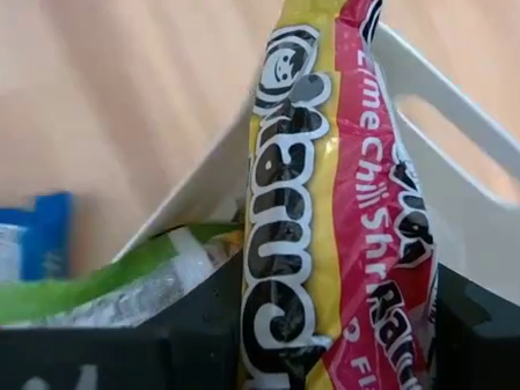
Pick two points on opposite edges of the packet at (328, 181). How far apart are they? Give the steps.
Actual span ≈ 3.3 cm
Edges: (249, 179), (417, 184)
Span in pixels = √((417 - 249)² + (184 - 179)²) = 168 px
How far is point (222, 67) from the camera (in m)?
0.185
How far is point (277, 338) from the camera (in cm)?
6.3
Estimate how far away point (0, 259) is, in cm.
13.8
